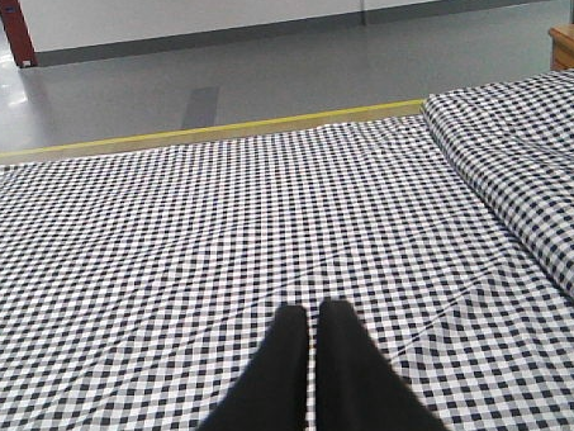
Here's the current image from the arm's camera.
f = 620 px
1. quick check: the point at (x=275, y=353) or the point at (x=232, y=380) closer to cam?
the point at (x=275, y=353)
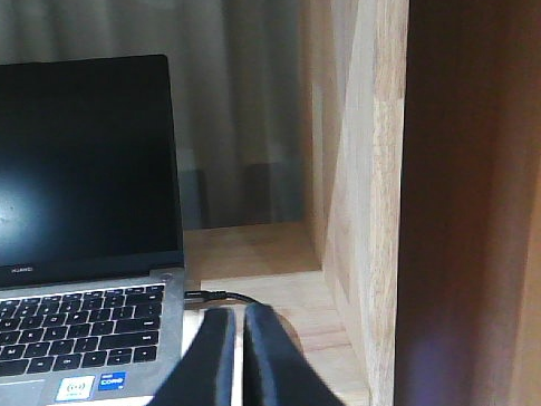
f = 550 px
2. quick check: the point at (x=79, y=272) or the point at (x=377, y=160) closer to cam?
the point at (x=377, y=160)
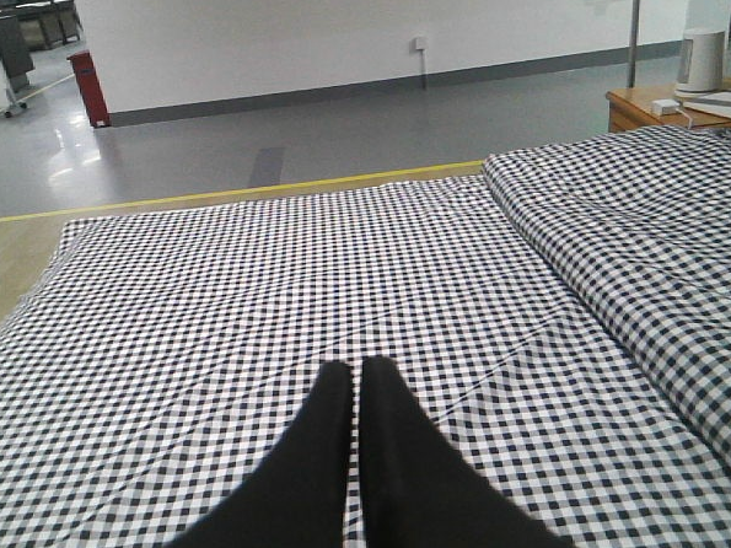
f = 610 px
3. quick check: the point at (x=573, y=411) or the point at (x=127, y=290) closer to cam?
the point at (x=573, y=411)
